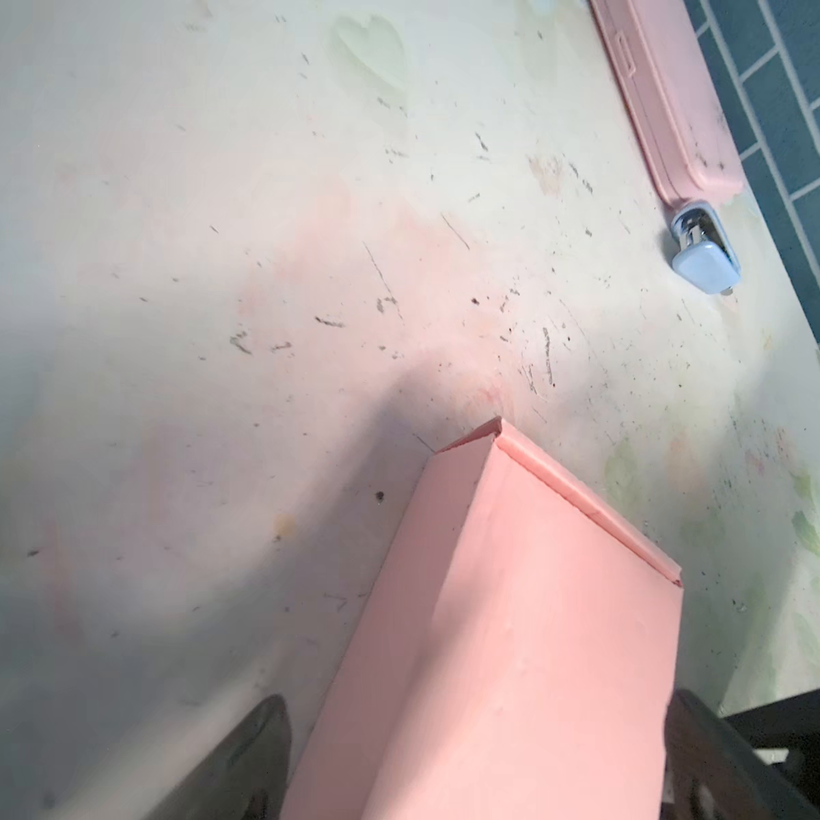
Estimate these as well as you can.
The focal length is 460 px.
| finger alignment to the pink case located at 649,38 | Right: 12 centimetres, up: 18 centimetres. |
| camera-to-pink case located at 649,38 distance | 31 centimetres. |
